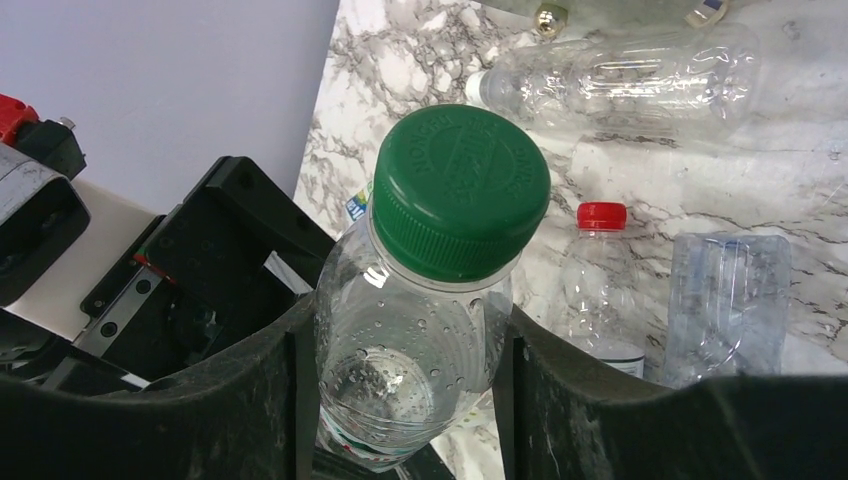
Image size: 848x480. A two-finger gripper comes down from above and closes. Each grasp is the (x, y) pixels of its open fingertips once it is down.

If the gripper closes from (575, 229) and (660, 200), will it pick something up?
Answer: Yes

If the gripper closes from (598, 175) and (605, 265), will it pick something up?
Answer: Yes

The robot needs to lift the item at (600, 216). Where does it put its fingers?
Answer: [[614, 247], [615, 190]]

